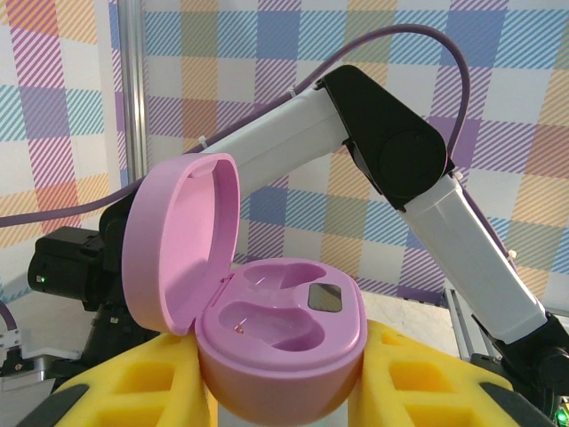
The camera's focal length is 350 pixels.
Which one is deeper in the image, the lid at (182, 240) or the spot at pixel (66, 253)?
the spot at pixel (66, 253)
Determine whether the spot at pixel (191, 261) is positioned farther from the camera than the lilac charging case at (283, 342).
yes
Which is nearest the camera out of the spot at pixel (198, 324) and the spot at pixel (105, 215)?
the spot at pixel (198, 324)
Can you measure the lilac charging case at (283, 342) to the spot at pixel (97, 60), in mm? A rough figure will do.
roughly 821 millimetres
